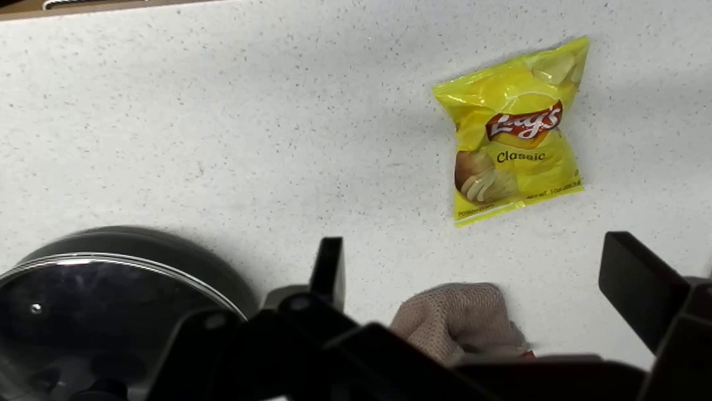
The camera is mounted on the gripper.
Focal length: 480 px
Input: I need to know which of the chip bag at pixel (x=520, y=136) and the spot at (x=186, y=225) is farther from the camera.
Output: spot at (x=186, y=225)
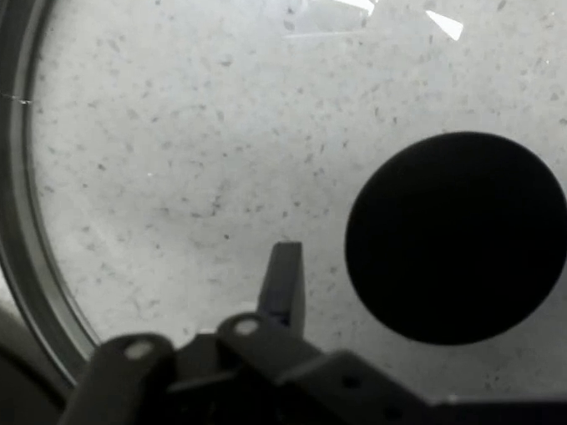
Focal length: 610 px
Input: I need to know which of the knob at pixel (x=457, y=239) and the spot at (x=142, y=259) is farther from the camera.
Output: spot at (x=142, y=259)
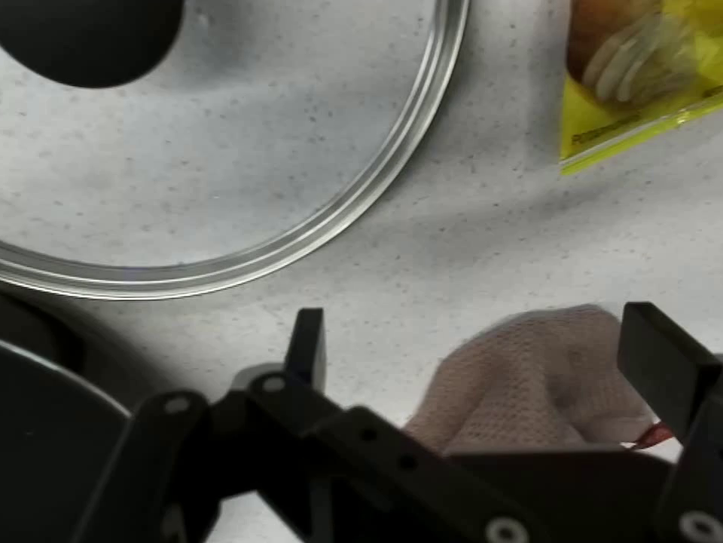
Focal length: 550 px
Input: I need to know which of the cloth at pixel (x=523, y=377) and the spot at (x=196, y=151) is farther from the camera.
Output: cloth at pixel (x=523, y=377)
